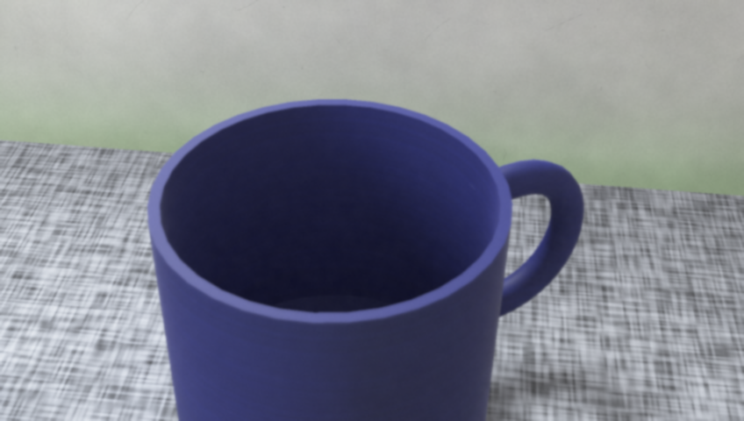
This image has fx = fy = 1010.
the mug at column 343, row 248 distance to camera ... 12.6in
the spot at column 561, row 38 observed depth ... 15.7in
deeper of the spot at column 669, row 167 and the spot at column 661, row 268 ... The spot at column 669, row 167
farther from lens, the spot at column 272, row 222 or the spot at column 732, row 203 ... The spot at column 732, row 203
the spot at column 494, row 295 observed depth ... 9.7in
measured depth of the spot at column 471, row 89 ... 16.4in
